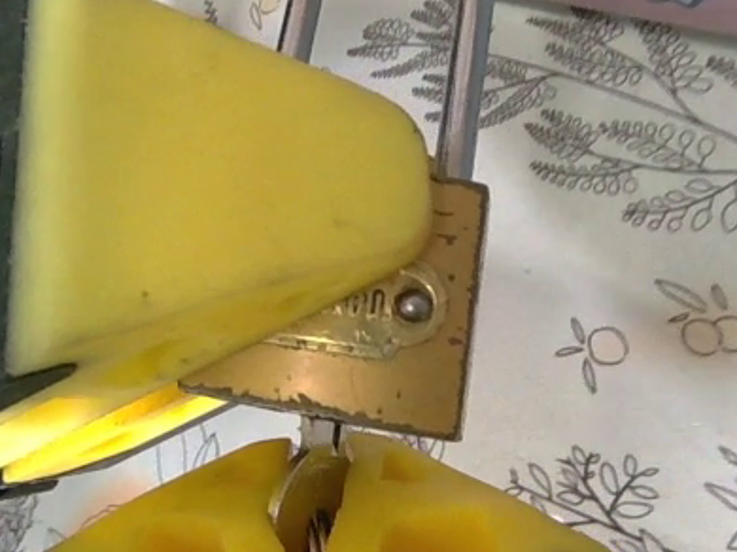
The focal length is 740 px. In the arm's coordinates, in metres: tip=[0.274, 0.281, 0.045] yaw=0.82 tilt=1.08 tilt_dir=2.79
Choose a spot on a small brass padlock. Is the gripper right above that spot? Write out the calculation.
Small brass padlock: pixel (429, 316)
Going straight down, the gripper lands at: (313, 481)
Error right in the image ≈ 0.028 m
Error up in the image ≈ 0.010 m
Image right, in the arm's axes = (cos(yaw), sin(yaw)) = (cos(0.82), sin(0.82)) = (0.682, 0.731)
Image up, in the arm's axes = (-sin(yaw), cos(yaw)) = (-0.731, 0.682)
Move = error right × image right + error up × image up = 0.028 × (0.682, 0.731) + 0.010 × (-0.731, 0.682) = (0.012, 0.027) m
Target = tip + move = (0.274, 0.281) + (0.012, 0.027) = (0.286, 0.308) m
Length of the move = √(0.012² + 0.027²) = 0.030 m
Lined up (within 0.02 m)? 0.030 ≥ 0.02, so no
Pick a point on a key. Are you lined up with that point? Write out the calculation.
Key: pixel (312, 448)
Going straight down, the gripper lands at: (313, 481)
Error right in the image ≈ 0.008 m
Error up in the image ≈ 0.002 m
Image right, in the arm's axes = (cos(yaw), sin(yaw)) = (cos(0.82), sin(0.82)) = (0.682, 0.731)
Image up, in the arm's axes = (-sin(yaw), cos(yaw)) = (-0.731, 0.682)
Move = error right × image right + error up × image up = 0.008 × (0.682, 0.731) + 0.002 × (-0.731, 0.682) = (0.004, 0.007) m
Target = tip + move = (0.274, 0.281) + (0.004, 0.007) = (0.278, 0.288) m
Length of the move = √(0.004² + 0.007²) = 0.008 m
Lined up (within 0.02 m)? 0.008 < 0.02, so yes
